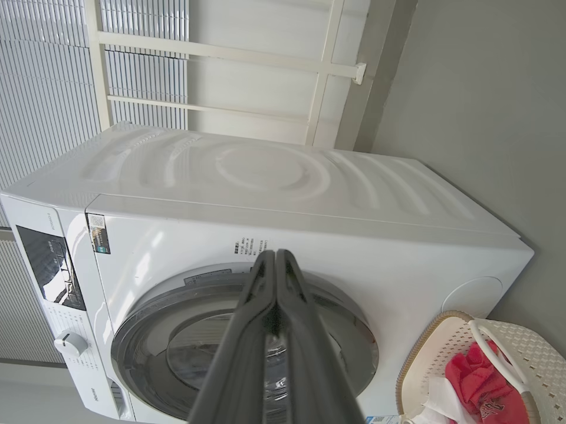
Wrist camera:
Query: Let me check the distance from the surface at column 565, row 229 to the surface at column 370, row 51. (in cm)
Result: Roughly 106.3cm
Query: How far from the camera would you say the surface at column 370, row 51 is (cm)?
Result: Roughly 128.8cm
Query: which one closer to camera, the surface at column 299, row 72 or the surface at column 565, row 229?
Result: The surface at column 565, row 229
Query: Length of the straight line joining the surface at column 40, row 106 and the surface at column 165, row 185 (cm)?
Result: Roughly 126.2cm
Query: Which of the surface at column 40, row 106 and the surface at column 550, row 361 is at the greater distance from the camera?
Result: The surface at column 40, row 106
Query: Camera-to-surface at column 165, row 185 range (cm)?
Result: Roughly 54.5cm
